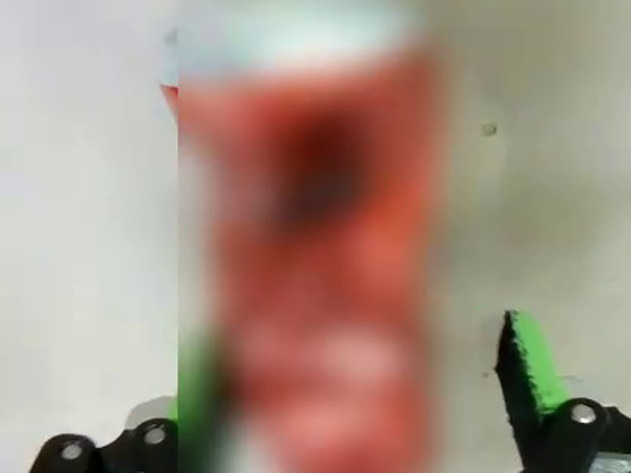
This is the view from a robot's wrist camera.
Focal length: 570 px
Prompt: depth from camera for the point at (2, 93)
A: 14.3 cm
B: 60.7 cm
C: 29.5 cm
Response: A: 14.3 cm

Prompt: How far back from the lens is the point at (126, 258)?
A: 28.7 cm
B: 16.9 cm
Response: B: 16.9 cm

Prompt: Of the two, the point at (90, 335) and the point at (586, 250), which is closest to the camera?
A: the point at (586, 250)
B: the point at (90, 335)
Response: A: the point at (586, 250)

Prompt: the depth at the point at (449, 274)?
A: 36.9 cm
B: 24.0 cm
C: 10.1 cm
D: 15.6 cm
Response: D: 15.6 cm

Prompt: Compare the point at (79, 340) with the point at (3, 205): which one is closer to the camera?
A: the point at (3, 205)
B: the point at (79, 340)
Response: A: the point at (3, 205)

